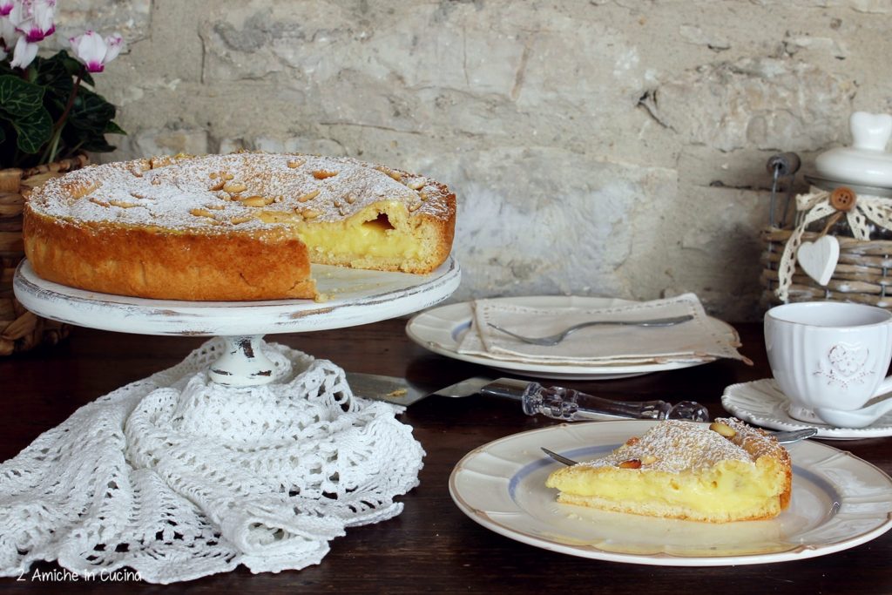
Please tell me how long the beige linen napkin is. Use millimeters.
Approx. 198 mm
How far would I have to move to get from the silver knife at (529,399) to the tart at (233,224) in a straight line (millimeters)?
Approx. 215 mm
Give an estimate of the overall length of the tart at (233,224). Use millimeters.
Approx. 273 mm
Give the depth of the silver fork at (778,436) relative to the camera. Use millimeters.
Approx. 840 mm
